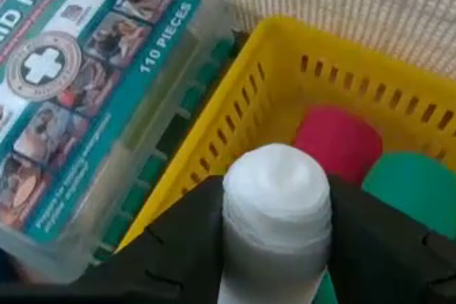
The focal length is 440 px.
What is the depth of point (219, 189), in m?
0.095
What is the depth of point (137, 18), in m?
0.209
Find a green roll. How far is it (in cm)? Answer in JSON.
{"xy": [414, 185], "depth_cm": 14.9}
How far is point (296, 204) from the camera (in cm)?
8.5
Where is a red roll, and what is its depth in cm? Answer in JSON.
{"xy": [341, 137], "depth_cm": 18.3}
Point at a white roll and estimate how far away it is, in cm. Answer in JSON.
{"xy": [270, 204], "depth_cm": 8.5}
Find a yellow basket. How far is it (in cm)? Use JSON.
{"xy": [414, 103], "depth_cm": 18.9}
